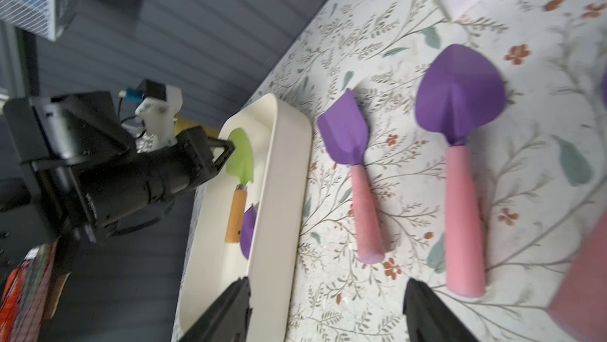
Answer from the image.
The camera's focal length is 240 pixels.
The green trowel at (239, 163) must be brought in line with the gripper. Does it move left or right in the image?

right

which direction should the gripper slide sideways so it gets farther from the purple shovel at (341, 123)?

left

